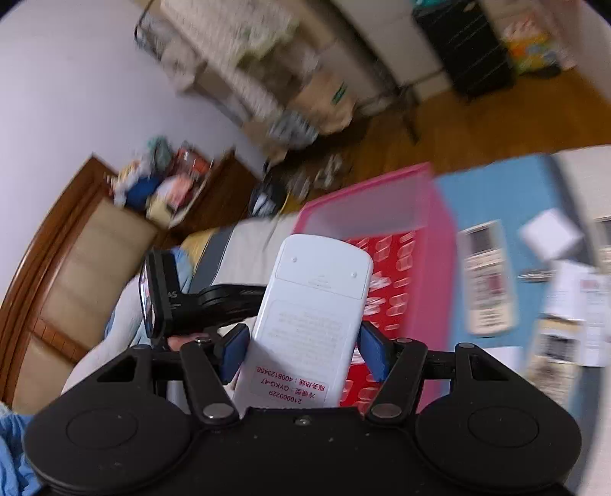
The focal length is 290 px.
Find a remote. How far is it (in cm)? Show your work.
Pixel: (309, 317)
Edges: (256, 317), (354, 344)
Apparent size = √((354 - 256)² + (344 - 317)²) = 102 px
Physical size ≈ 4.8 cm
Depth = focal length × physical size / apparent size = 290 × 4.8 / 102 = 13.6 cm
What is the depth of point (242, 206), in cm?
126.2
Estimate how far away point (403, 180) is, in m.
0.312
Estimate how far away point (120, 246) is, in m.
1.048
